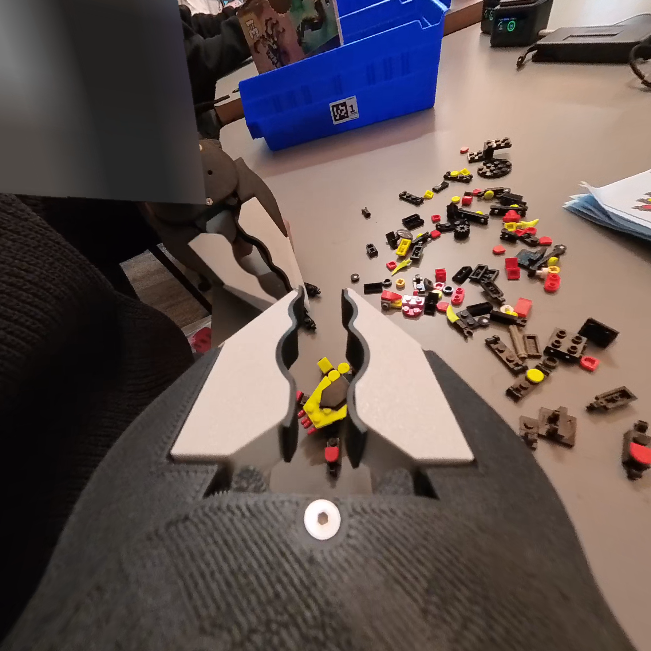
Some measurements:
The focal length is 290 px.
Give an estimate of the distance between the blue bin at (353,81) and the instruction booklet at (633,209). -> Looks like 0.369m.
how about the blue bin at (353,81), is it farther than 0.2m from the camera -> yes
Judging from the image, how far is the printed box at (292,24) from the model at (324,402)? -> Close to 0.547m.
